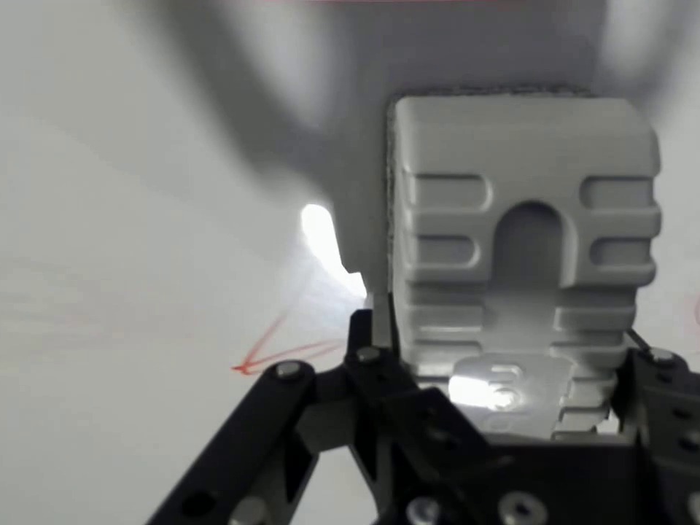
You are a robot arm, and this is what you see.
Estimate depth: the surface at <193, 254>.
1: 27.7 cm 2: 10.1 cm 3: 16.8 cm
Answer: 3
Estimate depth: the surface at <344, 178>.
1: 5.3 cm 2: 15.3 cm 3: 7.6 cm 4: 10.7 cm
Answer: 2
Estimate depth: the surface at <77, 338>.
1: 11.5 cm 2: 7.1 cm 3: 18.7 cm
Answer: 3
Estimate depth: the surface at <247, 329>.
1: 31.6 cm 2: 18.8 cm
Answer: 2
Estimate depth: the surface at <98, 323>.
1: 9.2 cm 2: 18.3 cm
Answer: 2
